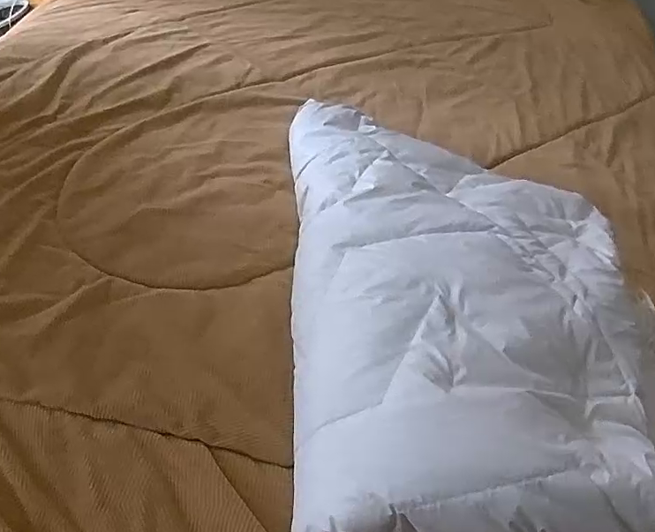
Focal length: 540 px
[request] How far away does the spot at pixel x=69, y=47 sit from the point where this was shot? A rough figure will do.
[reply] Around 753 millimetres.
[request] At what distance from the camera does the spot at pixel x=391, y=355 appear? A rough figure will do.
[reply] Around 323 millimetres.
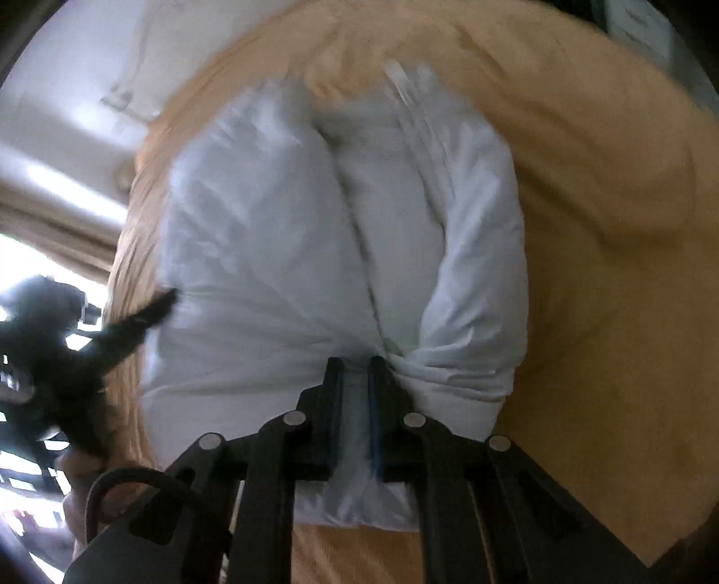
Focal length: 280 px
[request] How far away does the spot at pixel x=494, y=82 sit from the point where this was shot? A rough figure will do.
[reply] Around 210 millimetres.
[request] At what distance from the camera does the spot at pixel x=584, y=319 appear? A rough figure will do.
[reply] Around 119 millimetres.
